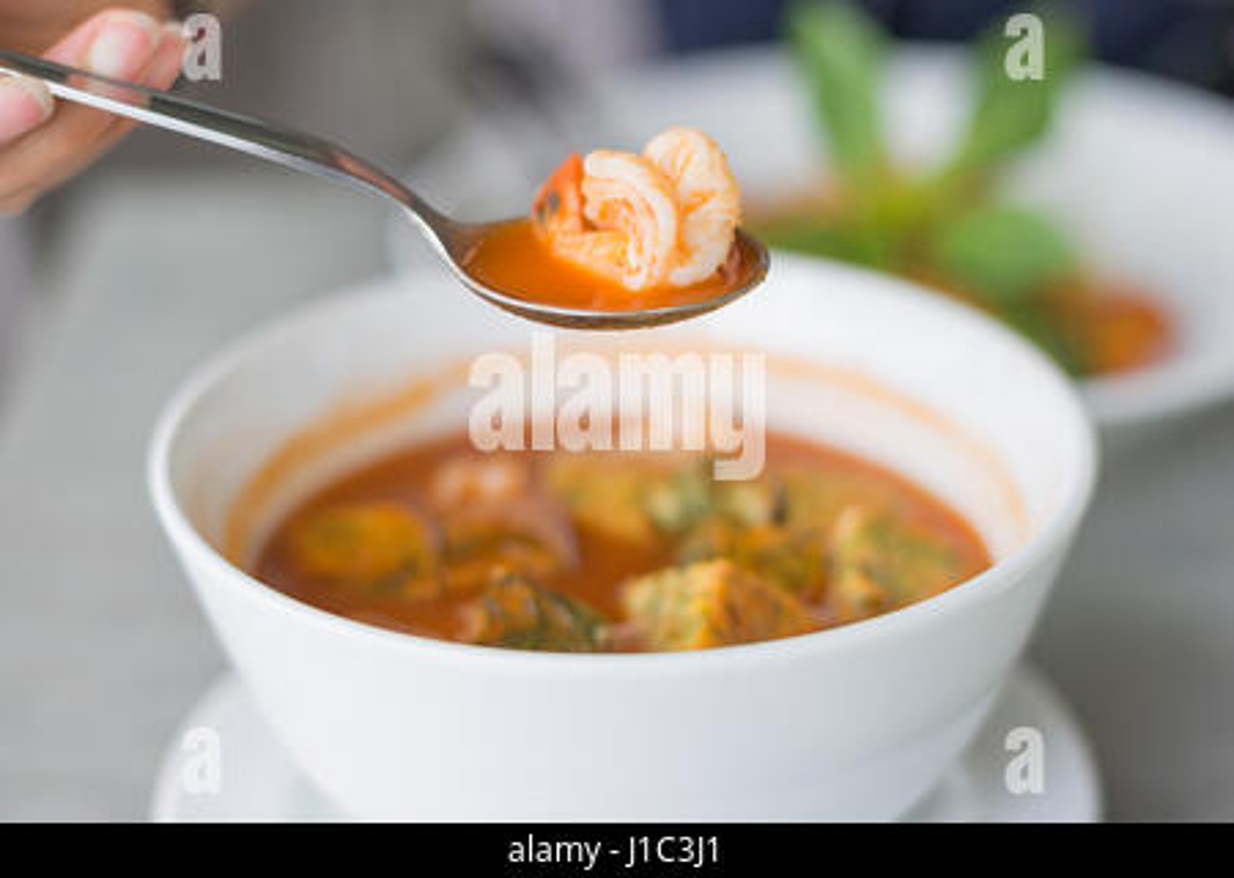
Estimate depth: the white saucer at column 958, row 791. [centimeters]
roughly 40.3 cm
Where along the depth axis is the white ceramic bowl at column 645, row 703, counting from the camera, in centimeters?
roughly 34.3 cm
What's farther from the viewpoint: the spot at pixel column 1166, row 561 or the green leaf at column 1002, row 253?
the green leaf at column 1002, row 253
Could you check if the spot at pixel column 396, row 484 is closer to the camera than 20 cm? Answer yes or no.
no
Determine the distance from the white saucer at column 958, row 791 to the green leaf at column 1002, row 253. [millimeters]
roughly 206 mm
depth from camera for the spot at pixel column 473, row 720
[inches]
roughly 13.8 in
